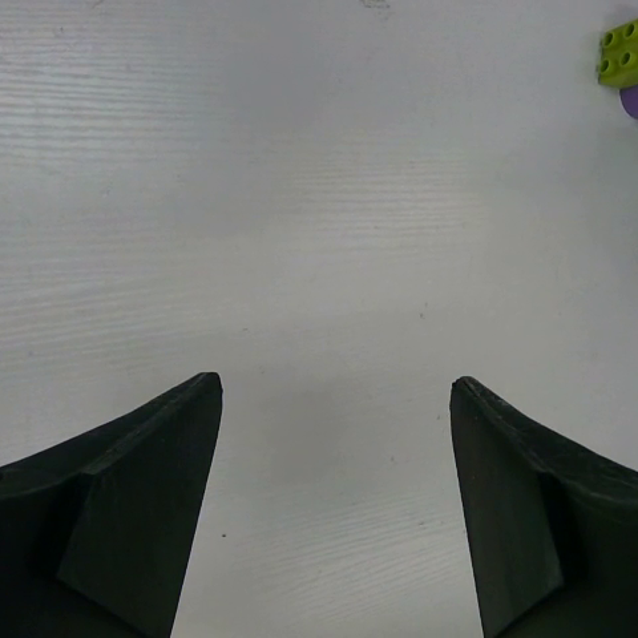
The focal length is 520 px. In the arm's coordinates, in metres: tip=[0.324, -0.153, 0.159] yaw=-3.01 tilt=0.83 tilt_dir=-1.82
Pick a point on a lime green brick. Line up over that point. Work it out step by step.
Lime green brick: at (636, 47)
Going straight down, the gripper lands at: (241, 326)
Gap right in the picture ≈ 0.227 m
Gap up in the picture ≈ 0.162 m
Picture right, in the arm's axes = (cos(yaw), sin(yaw)) = (cos(-3.01), sin(-3.01)) = (-0.991, -0.131)
Picture up, in the arm's axes = (-sin(yaw), cos(yaw)) = (0.131, -0.991)
Move = gap right · picture right + gap up · picture up = 0.227 · (-0.991, -0.131) + 0.162 · (0.131, -0.991) = (-0.204, -0.190) m
Target = tip + move = (0.324, -0.153) + (-0.204, -0.190) = (0.120, -0.343) m
Length of the move = √((-0.204)² + (-0.190)²) = 0.279 m
Lined up already (within 0.02 m)? 0.279 ≥ 0.02, so no
